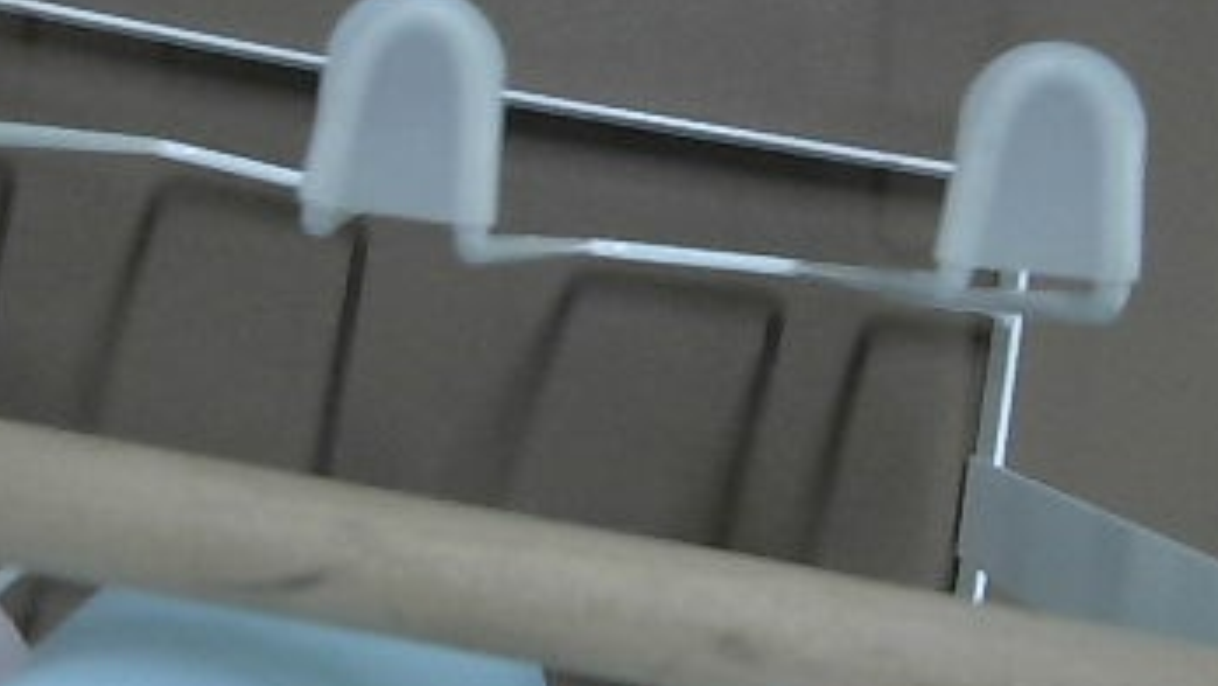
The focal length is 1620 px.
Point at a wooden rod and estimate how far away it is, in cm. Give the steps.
Pixel: (617, 607)
Edge pixels: (392, 631), (417, 497)
Apparent size = √((417 - 392)² + (631 - 497)²) = 136 px
True size ≈ 1.2 cm
Distance from the camera = focal length × true size / apparent size = 1620 × 1.2 / 136 = 14.3 cm
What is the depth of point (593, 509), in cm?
32.1
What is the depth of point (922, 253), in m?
0.325
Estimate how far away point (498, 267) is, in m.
0.325
